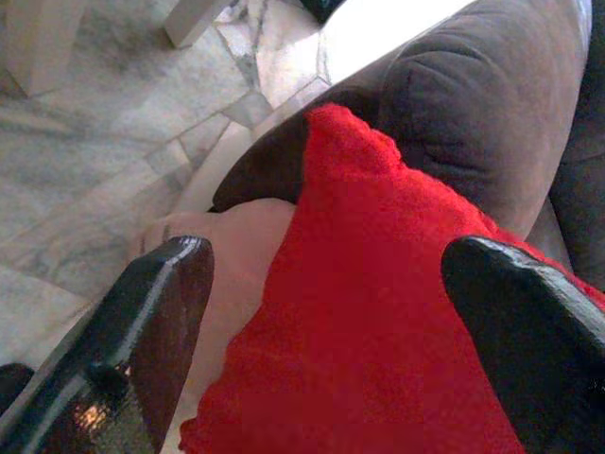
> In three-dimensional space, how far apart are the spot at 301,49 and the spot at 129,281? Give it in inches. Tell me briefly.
Roughly 39.5 in.
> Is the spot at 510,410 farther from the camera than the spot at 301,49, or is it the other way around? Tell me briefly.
Looks like the spot at 301,49.
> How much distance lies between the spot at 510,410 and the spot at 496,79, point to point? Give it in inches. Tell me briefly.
approx 11.7 in
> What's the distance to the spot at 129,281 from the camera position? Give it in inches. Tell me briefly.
Roughly 2.8 in.
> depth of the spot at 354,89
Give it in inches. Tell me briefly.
About 14.8 in from the camera.
